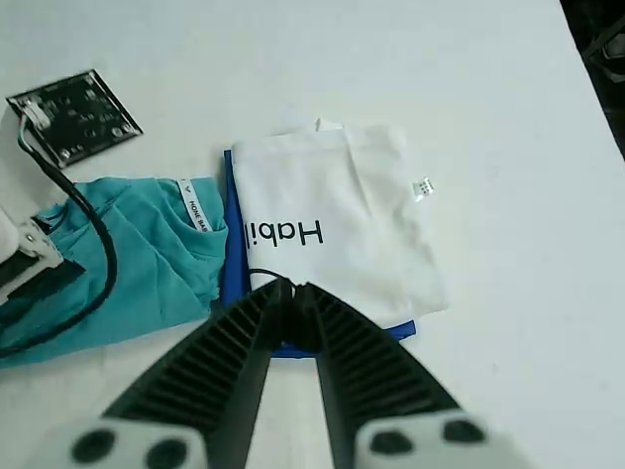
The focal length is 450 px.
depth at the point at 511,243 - 0.41 m.
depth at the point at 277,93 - 0.42 m.
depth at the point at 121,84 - 0.39 m.
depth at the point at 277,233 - 0.33 m.
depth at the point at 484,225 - 0.41 m.
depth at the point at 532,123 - 0.47 m.
